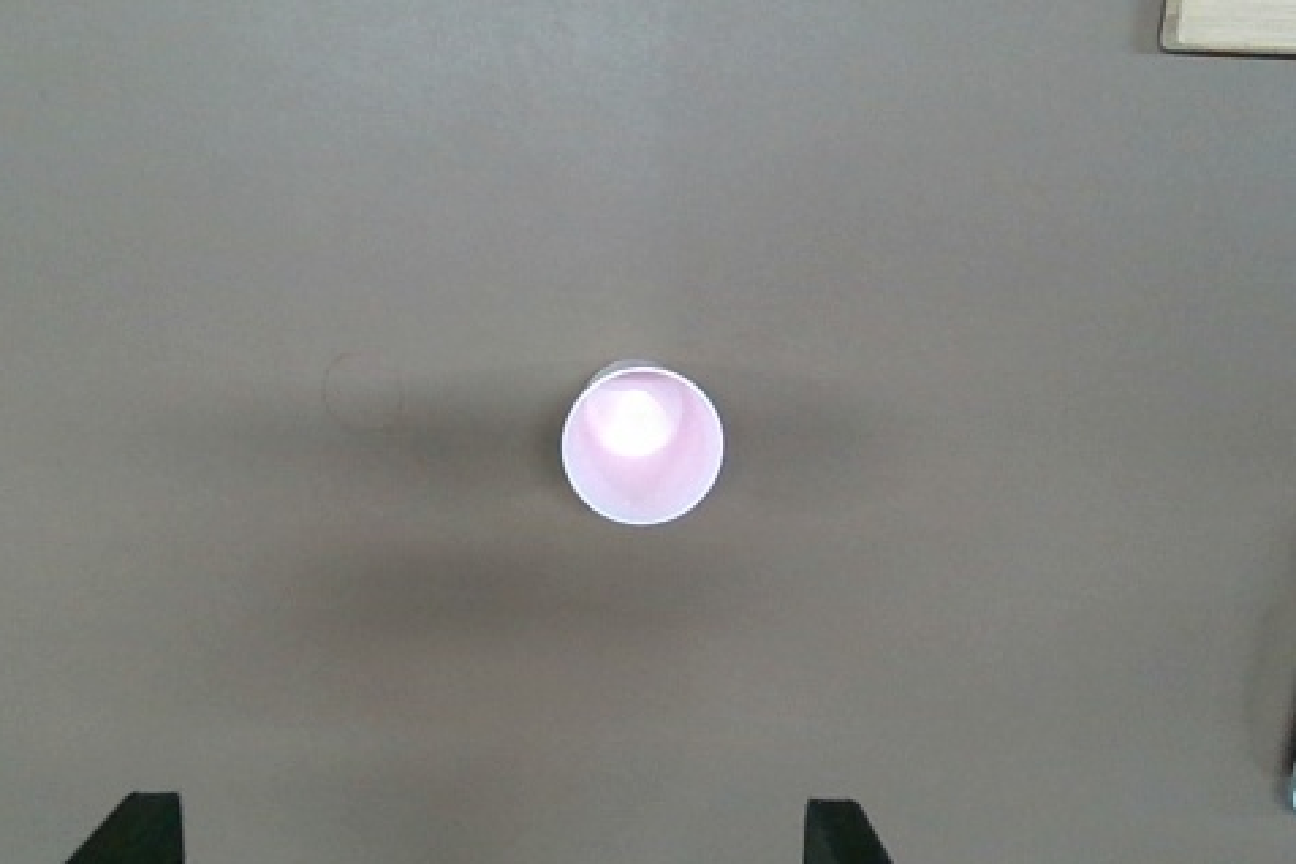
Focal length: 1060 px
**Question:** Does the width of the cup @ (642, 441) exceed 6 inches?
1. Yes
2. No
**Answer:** 2

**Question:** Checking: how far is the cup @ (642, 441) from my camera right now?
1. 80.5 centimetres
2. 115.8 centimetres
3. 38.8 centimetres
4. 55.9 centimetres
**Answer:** 4

